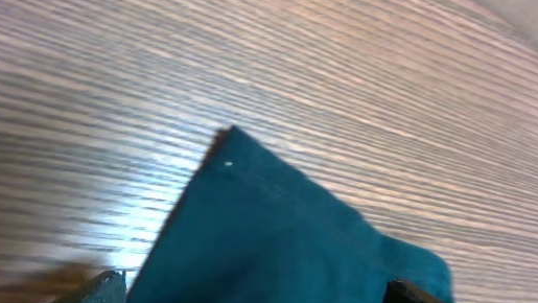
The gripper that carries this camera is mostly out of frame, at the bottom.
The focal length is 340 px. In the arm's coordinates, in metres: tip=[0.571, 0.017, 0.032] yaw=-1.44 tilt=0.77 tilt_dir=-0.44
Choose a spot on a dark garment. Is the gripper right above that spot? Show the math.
Dark garment: at (271, 266)
Going straight down, the gripper lands at: (209, 274)
Error right in the picture ≈ 0.026 m
Error up in the picture ≈ 0.002 m
Picture right, in the arm's axes = (cos(yaw), sin(yaw)) = (cos(-1.44), sin(-1.44)) = (0.130, -0.991)
Picture up, in the arm's axes = (-sin(yaw), cos(yaw)) = (0.991, 0.130)
Move = error right * picture right + error up * picture up = 0.026 * (0.130, -0.991) + 0.002 * (0.991, 0.130) = (0.005, -0.026) m
Target = tip + move = (0.571, 0.017) + (0.005, -0.026) = (0.576, -0.009) m
Length of the move = sqrt(0.005^2 + (-0.026)^2) = 0.026 m
Lined up (within 0.02 m)? 0.026 >= 0.02, so no
